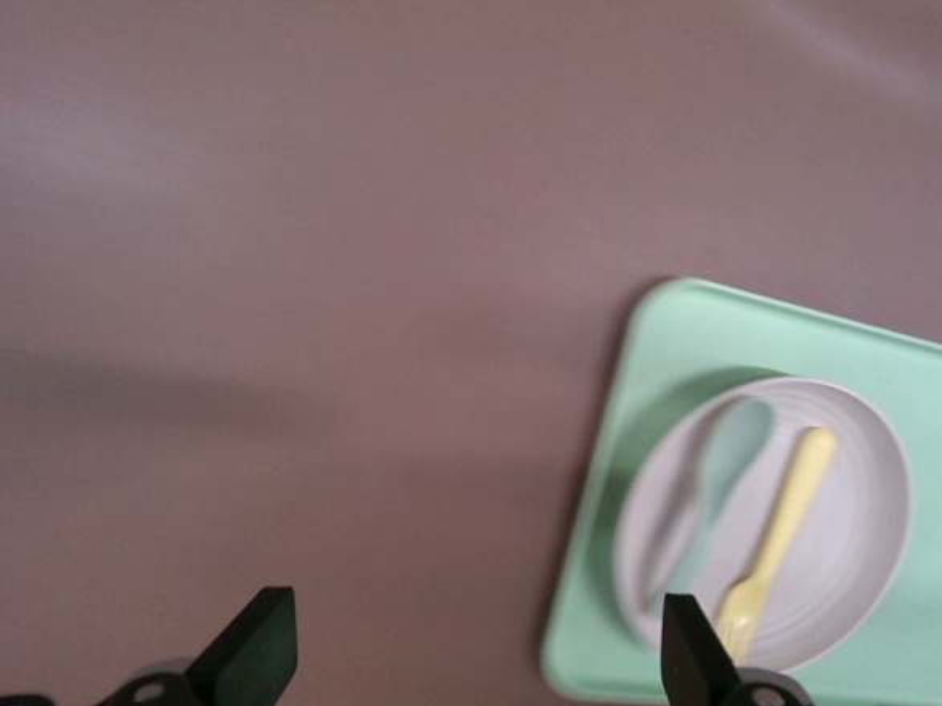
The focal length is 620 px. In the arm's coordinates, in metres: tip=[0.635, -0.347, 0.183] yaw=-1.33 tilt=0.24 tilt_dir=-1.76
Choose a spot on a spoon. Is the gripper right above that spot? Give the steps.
Spoon: at (740, 432)
Where the gripper would land: (427, 447)
Error right in the image ~ 0.183 m
Error up in the image ~ -0.004 m
Image right, in the arm's axes = (cos(yaw), sin(yaw)) = (cos(-1.33), sin(-1.33)) = (0.238, -0.971)
Image up, in the arm's axes = (-sin(yaw), cos(yaw)) = (0.971, 0.238)
Move = error right * image right + error up * image up = 0.183 * (0.238, -0.971) + (-0.004) * (0.971, 0.238) = (0.040, -0.179) m
Target = tip + move = (0.635, -0.347) + (0.040, -0.179) = (0.675, -0.526) m
Distance to move = sqrt(0.040**2 + (-0.179)**2) = 0.183 m
Lined up (within 0.02 m)? 0.183 >= 0.02, so no
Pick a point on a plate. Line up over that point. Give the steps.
Plate: at (840, 565)
Where the gripper would land: (427, 447)
Error right in the image ~ 0.266 m
Error up in the image ~ -0.102 m
Image right, in the arm's axes = (cos(yaw), sin(yaw)) = (cos(-1.33), sin(-1.33)) = (0.238, -0.971)
Image up, in the arm's axes = (-sin(yaw), cos(yaw)) = (0.971, 0.238)
Move = error right * image right + error up * image up = 0.266 * (0.238, -0.971) + (-0.102) * (0.971, 0.238) = (-0.036, -0.283) m
Target = tip + move = (0.635, -0.347) + (-0.036, -0.283) = (0.599, -0.630) m
Distance to move = sqrt((-0.036)**2 + (-0.283)**2) = 0.285 m
Lined up before moving (within 0.02 m)? 0.285 >= 0.02, so no
